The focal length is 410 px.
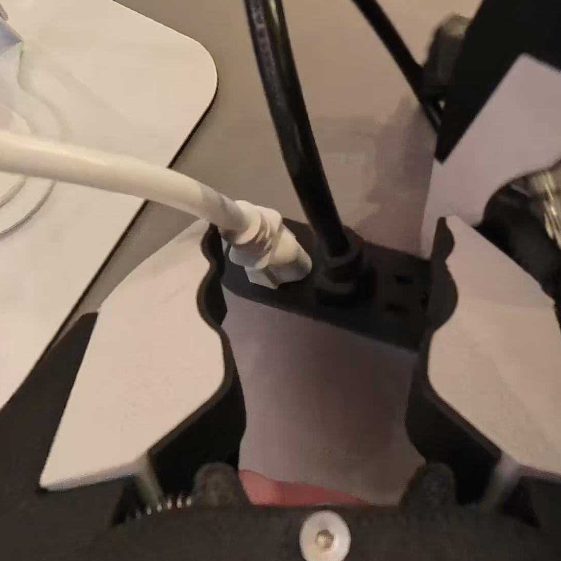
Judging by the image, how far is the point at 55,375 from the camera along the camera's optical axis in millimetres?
81

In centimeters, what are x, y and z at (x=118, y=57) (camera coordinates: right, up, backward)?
(-8.5, 12.2, -22.7)

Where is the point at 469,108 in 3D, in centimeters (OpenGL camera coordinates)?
(5.2, 4.7, -10.2)

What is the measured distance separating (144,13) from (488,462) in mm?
272

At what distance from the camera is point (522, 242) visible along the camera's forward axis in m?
0.161

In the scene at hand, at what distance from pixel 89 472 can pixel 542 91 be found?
118mm

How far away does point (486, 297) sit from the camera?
86 millimetres

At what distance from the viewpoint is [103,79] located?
226 mm

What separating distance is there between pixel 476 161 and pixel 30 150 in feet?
0.360

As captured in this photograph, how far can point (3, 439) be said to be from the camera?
2.81 inches

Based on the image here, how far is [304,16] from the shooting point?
223 millimetres

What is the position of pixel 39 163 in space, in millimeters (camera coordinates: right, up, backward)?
(-46, 24, -85)

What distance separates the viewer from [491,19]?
3.26 inches

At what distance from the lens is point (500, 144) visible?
10.4cm

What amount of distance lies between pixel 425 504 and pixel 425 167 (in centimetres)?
18.1

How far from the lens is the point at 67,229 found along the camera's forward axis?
215 millimetres
